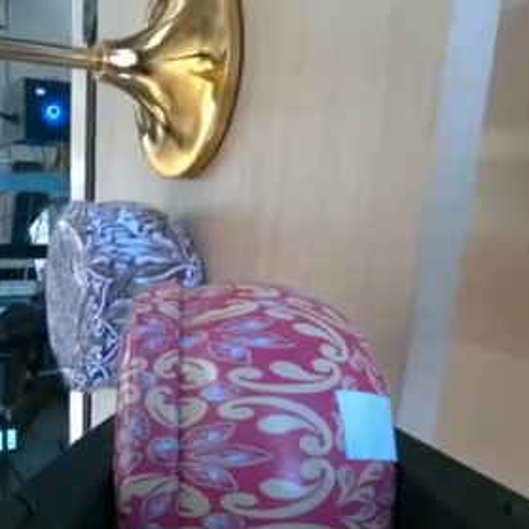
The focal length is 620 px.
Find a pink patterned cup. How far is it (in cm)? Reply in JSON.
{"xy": [251, 474], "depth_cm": 7.6}
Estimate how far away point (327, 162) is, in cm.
14.1
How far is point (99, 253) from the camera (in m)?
0.179
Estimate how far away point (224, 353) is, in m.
0.083
